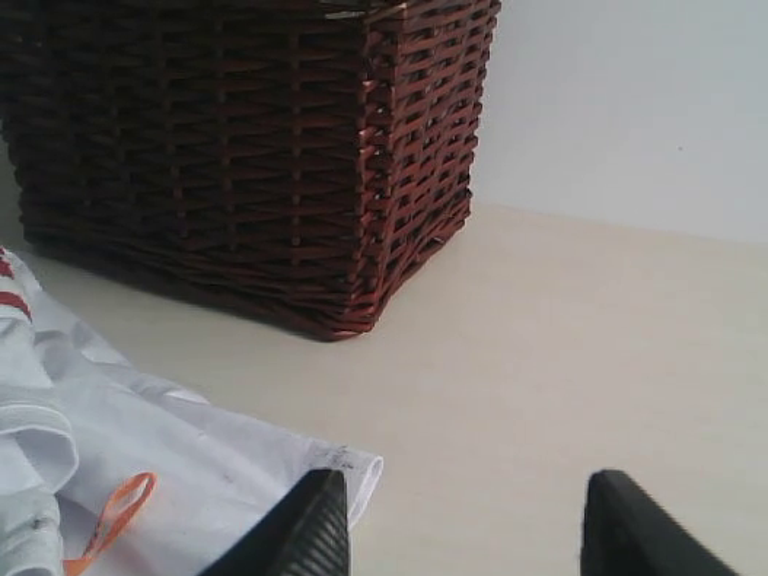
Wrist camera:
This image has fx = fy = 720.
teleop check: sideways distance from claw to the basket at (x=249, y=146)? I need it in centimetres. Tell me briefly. My estimate is 11.7 cm to the left.
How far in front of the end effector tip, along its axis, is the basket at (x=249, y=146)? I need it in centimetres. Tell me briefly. Still 31.7 cm.
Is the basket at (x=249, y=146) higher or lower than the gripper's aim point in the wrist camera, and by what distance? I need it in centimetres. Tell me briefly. A correction of 2.2 cm up.
